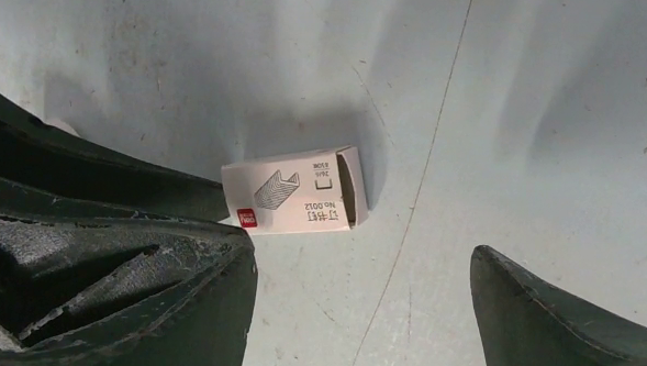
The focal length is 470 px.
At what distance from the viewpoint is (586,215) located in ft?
0.51

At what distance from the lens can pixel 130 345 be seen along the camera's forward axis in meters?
0.08

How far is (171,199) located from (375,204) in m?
0.09

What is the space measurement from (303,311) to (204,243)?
66 millimetres

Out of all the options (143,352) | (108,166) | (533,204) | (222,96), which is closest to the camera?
(143,352)

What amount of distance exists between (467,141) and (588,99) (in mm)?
41

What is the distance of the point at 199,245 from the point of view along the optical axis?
177mm

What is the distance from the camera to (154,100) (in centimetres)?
22.7

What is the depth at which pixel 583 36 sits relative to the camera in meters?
0.14

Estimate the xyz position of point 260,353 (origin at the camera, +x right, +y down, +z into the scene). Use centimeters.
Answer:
(-3.1, 8.6, 23.8)

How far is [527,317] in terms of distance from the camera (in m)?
0.09

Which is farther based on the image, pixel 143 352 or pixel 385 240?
pixel 385 240

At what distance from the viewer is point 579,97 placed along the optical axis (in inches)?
5.81

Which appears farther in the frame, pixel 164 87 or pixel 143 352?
pixel 164 87

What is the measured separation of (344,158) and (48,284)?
10.9cm

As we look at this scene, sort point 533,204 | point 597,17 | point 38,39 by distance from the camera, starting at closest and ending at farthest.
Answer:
point 597,17 → point 533,204 → point 38,39

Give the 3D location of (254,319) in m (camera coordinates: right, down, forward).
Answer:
(-0.034, 0.067, 0.234)

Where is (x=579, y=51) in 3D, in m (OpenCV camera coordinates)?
(0.081, -0.042, 0.145)

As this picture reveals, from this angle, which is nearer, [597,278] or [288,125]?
[597,278]

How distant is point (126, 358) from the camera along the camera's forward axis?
0.07 meters

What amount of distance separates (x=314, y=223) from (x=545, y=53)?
102 millimetres

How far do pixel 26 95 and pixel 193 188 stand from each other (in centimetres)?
12.9

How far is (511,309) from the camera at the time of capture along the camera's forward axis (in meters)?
0.10
